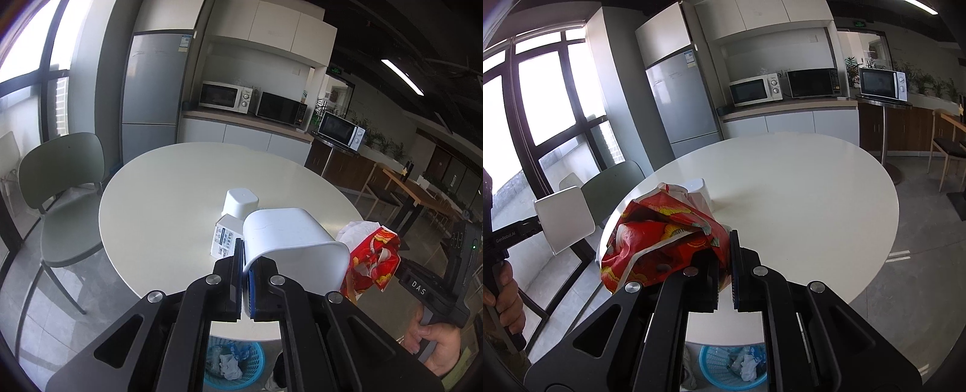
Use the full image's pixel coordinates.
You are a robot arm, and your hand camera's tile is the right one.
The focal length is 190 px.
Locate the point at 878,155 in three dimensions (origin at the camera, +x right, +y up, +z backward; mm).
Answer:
(1815, 407, -1591)

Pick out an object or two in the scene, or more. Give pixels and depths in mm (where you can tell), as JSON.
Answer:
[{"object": "crumpled red wrapper", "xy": [664, 238], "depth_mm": 86}, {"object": "blue basket", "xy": [733, 366]}]

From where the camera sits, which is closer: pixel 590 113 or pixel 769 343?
pixel 769 343

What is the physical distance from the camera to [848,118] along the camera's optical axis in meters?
1.127

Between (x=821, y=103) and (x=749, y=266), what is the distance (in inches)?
58.73

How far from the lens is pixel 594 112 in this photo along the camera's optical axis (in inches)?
58.43

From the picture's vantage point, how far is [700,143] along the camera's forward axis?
1616 mm

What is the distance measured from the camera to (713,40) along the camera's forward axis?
1.312 m

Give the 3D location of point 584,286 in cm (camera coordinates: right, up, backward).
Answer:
(-122.4, -85.2, -112.9)

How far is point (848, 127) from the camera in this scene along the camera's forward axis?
116.4cm

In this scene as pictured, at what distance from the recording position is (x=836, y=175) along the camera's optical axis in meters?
0.361

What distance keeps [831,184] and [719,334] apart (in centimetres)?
34.0

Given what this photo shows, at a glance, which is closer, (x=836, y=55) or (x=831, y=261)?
(x=831, y=261)

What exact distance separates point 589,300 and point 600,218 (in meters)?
0.776

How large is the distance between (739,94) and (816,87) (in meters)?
0.686

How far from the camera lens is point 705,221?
0.095m

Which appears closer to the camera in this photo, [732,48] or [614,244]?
[614,244]

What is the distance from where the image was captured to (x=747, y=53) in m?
1.551
